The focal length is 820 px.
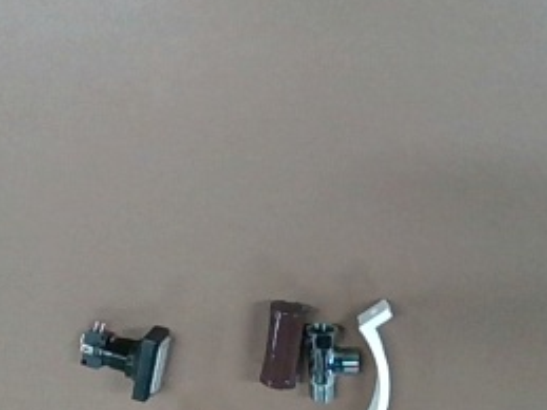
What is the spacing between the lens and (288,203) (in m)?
0.609

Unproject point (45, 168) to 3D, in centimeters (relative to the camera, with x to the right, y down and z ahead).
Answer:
(-16.9, -2.7, 59.8)

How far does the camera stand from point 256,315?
0.624 meters

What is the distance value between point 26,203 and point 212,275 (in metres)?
0.149

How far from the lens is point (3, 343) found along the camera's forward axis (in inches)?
24.45

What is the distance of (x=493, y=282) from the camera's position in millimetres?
624

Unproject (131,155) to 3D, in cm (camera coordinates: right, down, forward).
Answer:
(-10.4, -3.6, 59.9)

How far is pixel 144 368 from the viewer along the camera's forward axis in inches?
23.63

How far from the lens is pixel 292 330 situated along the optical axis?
1.991ft

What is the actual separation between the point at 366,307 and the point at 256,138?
153 millimetres

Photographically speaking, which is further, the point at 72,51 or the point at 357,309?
the point at 357,309

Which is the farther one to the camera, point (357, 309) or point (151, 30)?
point (357, 309)

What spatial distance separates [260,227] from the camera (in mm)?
611

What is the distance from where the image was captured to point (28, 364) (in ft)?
2.050

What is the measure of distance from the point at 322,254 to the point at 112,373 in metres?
0.186

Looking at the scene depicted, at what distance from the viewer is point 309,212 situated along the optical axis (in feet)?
2.003

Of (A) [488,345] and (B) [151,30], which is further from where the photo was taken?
(A) [488,345]

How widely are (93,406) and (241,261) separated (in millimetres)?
166

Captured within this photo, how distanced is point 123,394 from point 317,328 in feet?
0.527

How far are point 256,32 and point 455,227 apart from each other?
20.4cm

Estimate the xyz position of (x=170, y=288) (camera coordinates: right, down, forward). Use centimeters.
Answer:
(-7.9, 6.4, 61.8)
